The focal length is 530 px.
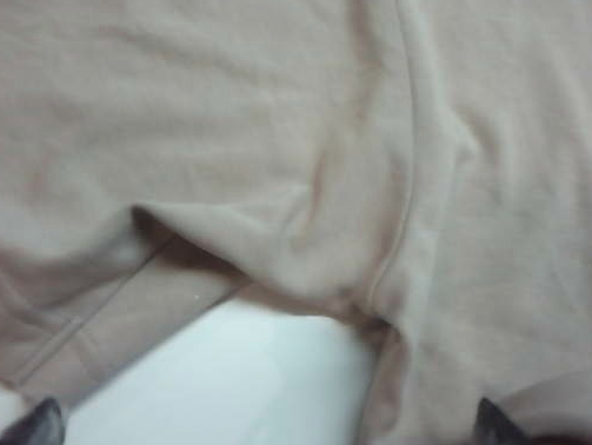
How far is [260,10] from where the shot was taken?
0.223m

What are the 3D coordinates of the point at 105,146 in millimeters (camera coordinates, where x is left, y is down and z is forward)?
(70, -28, 198)

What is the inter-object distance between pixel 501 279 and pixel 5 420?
176 mm

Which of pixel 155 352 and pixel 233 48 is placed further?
pixel 233 48

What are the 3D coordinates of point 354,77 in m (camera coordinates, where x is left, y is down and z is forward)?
(-0.024, -0.060, 0.217)

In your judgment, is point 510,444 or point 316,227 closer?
point 510,444

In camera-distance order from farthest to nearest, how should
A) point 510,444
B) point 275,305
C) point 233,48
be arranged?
point 233,48, point 275,305, point 510,444

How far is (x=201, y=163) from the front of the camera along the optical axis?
0.201 m

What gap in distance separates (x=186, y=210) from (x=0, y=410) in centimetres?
8.3

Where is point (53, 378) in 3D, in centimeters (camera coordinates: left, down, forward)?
(7.6, 4.9, 17.4)

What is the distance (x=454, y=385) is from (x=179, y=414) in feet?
0.314

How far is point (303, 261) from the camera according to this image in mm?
188

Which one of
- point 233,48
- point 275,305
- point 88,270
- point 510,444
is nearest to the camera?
point 510,444

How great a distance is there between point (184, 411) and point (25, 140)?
11.0 cm

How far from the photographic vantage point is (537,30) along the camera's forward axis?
0.791ft

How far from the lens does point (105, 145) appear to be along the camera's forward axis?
0.649ft

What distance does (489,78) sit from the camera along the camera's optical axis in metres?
0.230

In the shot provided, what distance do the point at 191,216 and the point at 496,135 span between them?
0.132 meters

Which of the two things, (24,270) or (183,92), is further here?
(183,92)

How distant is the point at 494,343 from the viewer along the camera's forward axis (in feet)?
0.651

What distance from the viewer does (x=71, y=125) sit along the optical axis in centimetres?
19.8

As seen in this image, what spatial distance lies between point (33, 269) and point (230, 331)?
0.065m

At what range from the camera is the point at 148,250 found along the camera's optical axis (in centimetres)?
18.0
